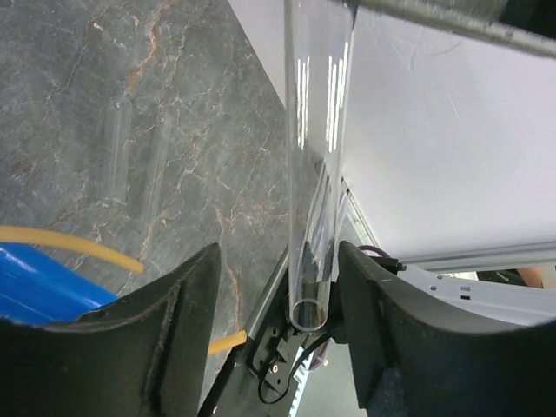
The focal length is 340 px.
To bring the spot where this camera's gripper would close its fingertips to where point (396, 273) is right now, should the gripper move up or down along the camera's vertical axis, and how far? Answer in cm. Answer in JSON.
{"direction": "down", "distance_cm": 5.0}

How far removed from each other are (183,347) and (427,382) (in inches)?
2.52

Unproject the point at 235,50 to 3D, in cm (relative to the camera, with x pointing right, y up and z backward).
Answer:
(-6.5, 22.0, -46.9)

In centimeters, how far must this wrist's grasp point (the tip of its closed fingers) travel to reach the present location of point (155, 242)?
20.1

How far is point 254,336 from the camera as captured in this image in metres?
0.389

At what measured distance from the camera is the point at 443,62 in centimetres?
47.7

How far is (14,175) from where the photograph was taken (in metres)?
0.233

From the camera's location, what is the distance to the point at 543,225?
0.593 meters

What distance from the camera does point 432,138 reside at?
553 millimetres

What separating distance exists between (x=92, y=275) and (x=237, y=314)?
0.543 feet

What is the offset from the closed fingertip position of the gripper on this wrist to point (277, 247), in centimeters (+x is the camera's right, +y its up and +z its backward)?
(-0.6, -3.2, -31.3)

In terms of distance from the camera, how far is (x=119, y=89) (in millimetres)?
312

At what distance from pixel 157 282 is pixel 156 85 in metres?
0.303

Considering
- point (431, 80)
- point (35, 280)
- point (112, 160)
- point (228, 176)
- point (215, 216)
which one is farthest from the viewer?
point (431, 80)

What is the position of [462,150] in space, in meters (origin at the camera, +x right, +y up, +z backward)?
(0.293, 0.096, -0.550)

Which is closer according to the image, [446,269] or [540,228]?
[540,228]

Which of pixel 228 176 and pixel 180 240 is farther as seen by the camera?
pixel 228 176

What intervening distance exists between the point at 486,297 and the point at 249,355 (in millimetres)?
250

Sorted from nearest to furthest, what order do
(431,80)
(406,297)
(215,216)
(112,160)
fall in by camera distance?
1. (406,297)
2. (112,160)
3. (215,216)
4. (431,80)

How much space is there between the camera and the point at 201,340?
0.114 meters

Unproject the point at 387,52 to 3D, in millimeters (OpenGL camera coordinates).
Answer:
(153, 229, -493)

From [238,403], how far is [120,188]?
24.7 cm

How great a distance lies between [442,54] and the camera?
0.471m

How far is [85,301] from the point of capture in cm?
17.8

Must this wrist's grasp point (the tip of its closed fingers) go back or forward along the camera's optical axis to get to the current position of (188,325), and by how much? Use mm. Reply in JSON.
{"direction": "back", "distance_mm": 51}

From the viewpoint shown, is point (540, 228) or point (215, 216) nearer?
point (215, 216)

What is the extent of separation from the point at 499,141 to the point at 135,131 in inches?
20.31
